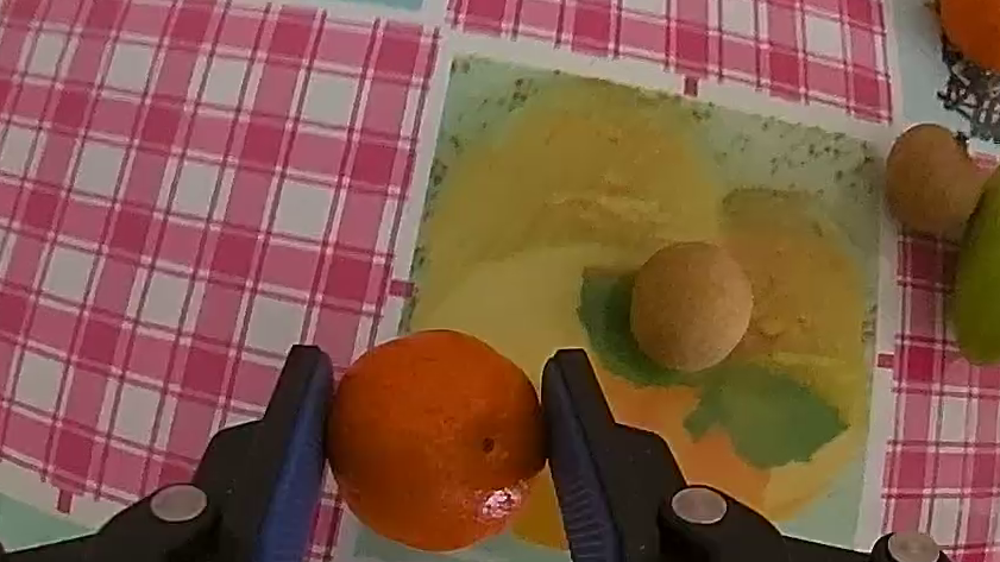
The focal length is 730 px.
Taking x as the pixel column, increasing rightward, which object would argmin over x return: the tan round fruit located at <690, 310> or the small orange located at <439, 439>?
the small orange
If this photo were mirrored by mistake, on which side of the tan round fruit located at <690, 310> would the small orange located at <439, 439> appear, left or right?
right
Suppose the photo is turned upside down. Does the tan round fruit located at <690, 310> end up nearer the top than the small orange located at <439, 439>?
no
